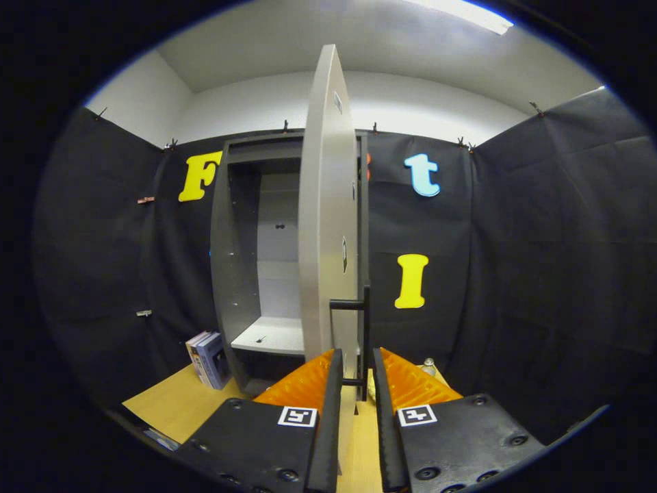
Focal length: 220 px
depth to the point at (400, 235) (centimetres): 102
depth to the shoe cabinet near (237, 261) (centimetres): 60
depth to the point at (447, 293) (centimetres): 99
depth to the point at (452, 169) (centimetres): 101
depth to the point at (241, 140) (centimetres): 50
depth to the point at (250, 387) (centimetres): 51
